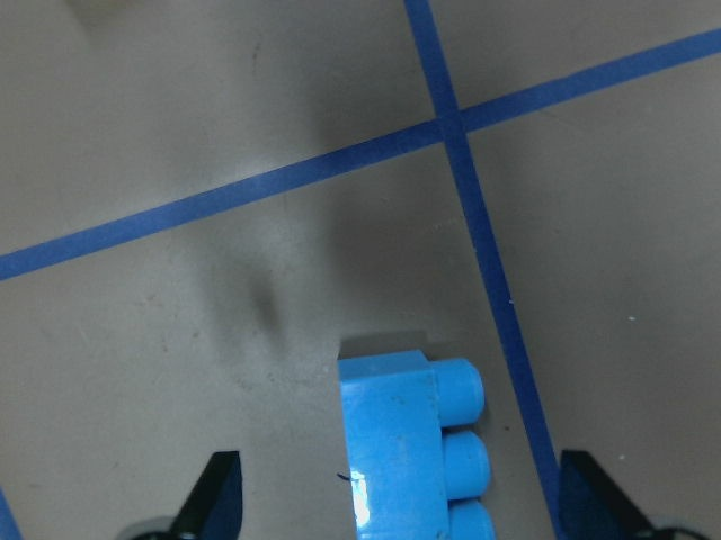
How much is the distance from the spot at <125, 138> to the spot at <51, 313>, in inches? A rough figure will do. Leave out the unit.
3
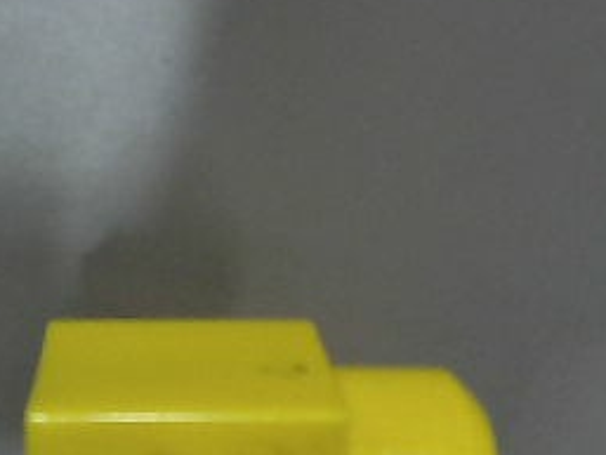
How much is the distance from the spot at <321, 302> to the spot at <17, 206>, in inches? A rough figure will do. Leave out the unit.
2
